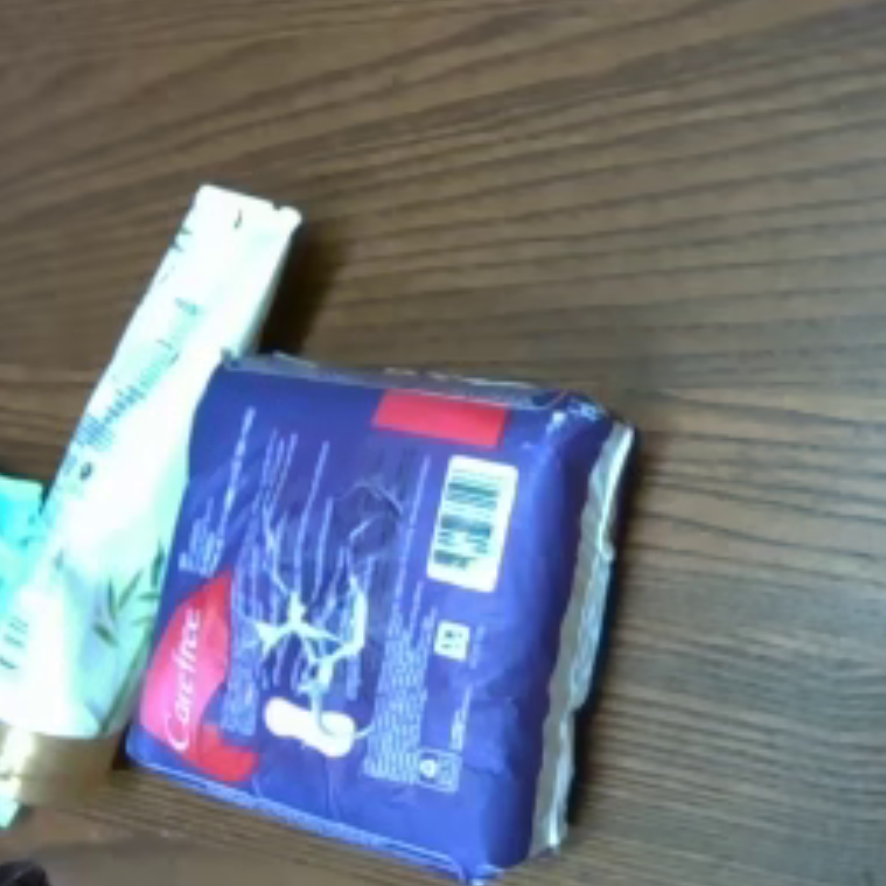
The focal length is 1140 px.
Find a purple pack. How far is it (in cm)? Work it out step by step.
Pixel: (393, 534)
Edges: (337, 835), (419, 377)
Size in pixels = sqrt((419 - 337)**2 + (835 - 377)**2) = 465 px
True size ~ 12.5 cm
Depth = focal length * true size / size in pixels = 1140 * 12.5 / 465 = 30.6 cm
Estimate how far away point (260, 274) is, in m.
0.36
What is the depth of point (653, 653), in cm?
33.4
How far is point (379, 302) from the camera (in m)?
0.38
